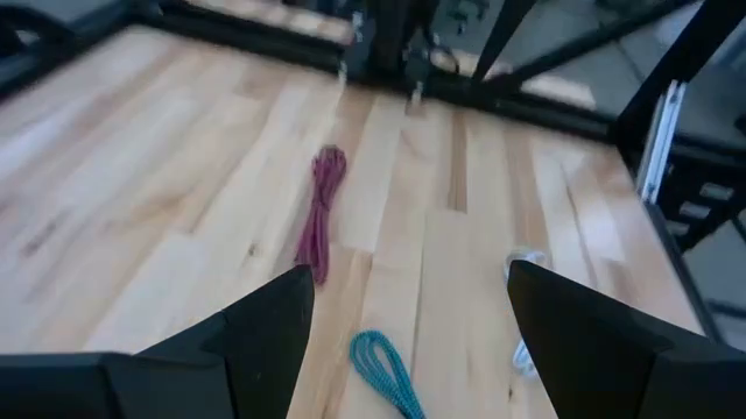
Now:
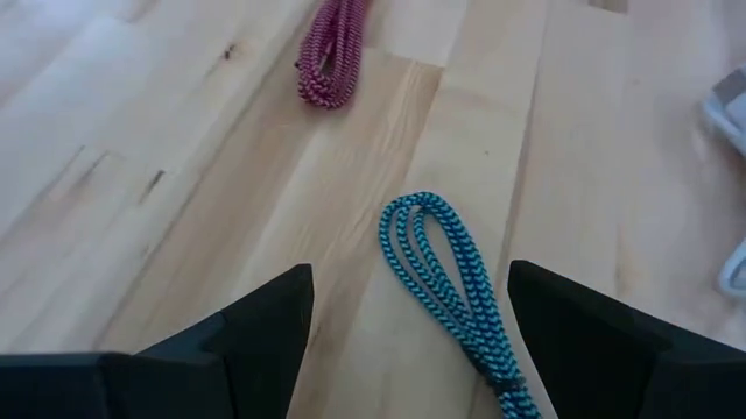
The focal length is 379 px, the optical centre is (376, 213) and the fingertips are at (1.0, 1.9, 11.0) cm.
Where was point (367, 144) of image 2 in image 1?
[338, 303]
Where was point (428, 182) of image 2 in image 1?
[372, 323]
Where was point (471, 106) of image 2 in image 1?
[390, 275]
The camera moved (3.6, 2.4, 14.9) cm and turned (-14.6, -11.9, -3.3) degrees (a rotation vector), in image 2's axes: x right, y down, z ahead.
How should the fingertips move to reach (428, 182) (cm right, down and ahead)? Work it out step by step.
Match in image 1: (372, 323)
Lens distortion: too large to triangulate
Depth ≈ 15.5 cm
Right of the camera = (x - centre x) * depth / focal length = (428 - 376) * 15.5 / 379 = 2.1 cm
Down from the camera = (y - centre y) * depth / focal length = (182 - 213) * 15.5 / 379 = -1.3 cm
Offset = (right, down, depth) - fingertips = (2.1, -1.3, 15.5) - (1.0, 1.9, 11.0) = (1.1, -3.2, 4.5) cm
Between the fingers? no
